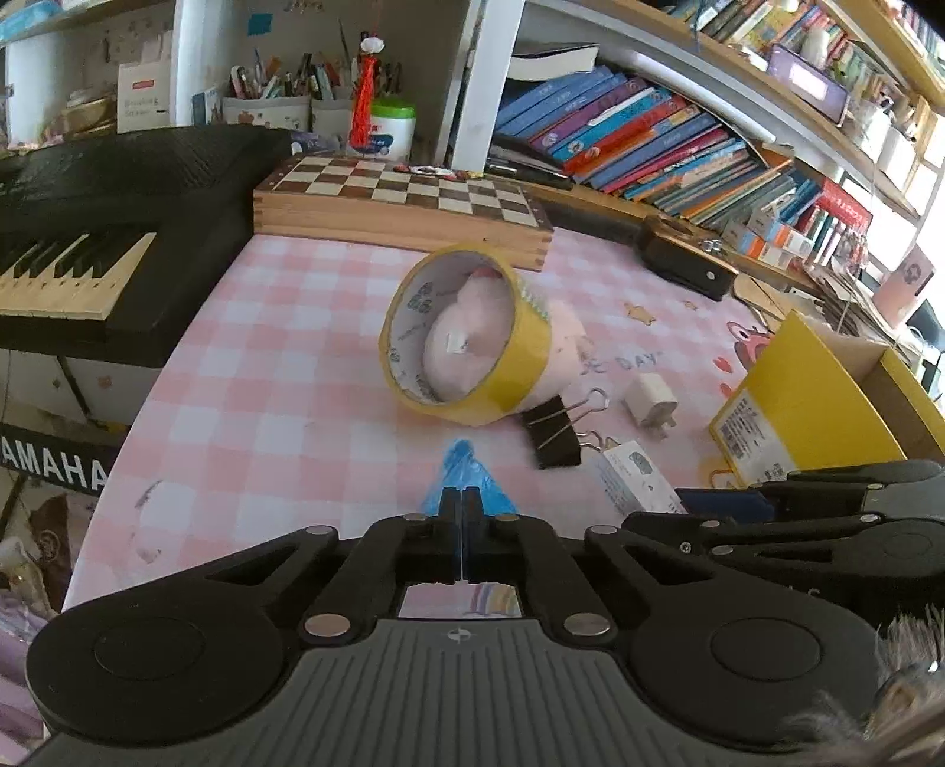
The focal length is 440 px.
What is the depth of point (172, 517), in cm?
17.3
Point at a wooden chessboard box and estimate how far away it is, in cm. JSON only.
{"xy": [408, 200], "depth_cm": 37.0}
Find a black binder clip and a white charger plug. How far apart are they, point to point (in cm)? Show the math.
Black binder clip: at (552, 430), depth ~ 25.1 cm
White charger plug: at (649, 405), depth ~ 27.3 cm
Difference in the image plane ~ 7.4 cm
Depth difference = 27.3 - 25.1 = 2.2 cm
Total distance = sqrt(difference in the image plane**2 + depth difference**2) = sqrt(7.4**2 + 2.2**2) = 7.7 cm
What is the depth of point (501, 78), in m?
0.393
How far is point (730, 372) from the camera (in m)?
0.370
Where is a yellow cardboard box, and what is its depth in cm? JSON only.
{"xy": [810, 402], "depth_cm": 20.9}
